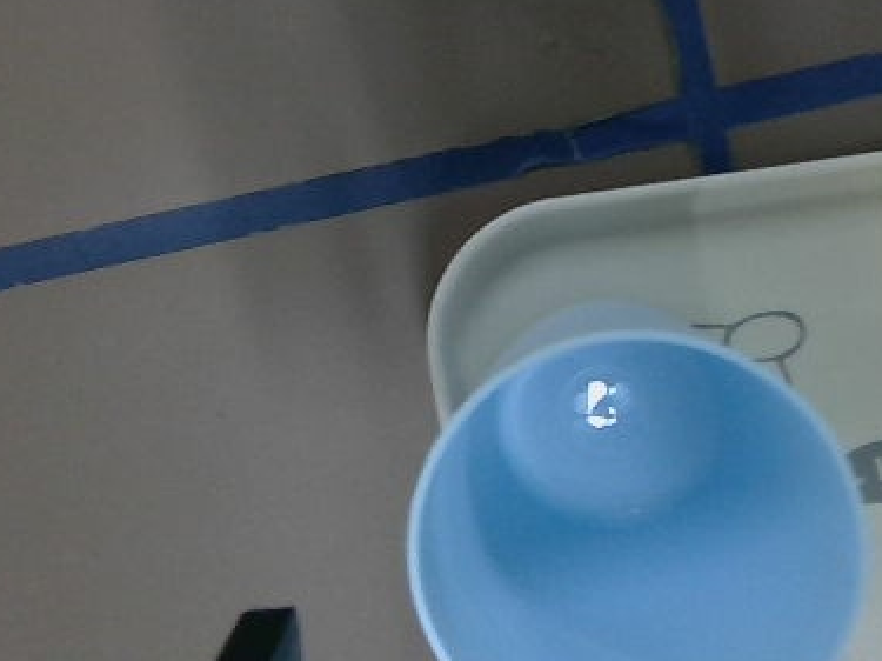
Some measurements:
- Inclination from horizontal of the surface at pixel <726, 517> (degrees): 69
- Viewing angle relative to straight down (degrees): 13
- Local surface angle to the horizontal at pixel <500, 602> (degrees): 74
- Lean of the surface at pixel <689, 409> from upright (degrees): 75
